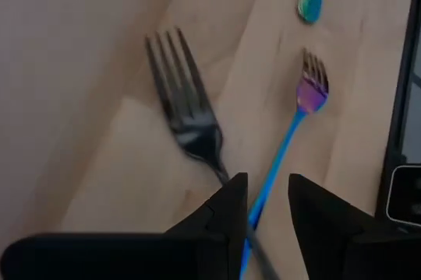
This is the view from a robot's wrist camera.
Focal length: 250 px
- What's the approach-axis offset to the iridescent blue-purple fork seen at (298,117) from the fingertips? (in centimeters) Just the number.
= 7.1
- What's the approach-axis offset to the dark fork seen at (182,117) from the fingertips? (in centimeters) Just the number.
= 3.4
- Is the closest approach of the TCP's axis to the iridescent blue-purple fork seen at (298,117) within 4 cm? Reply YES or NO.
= YES
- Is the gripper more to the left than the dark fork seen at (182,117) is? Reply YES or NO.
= NO
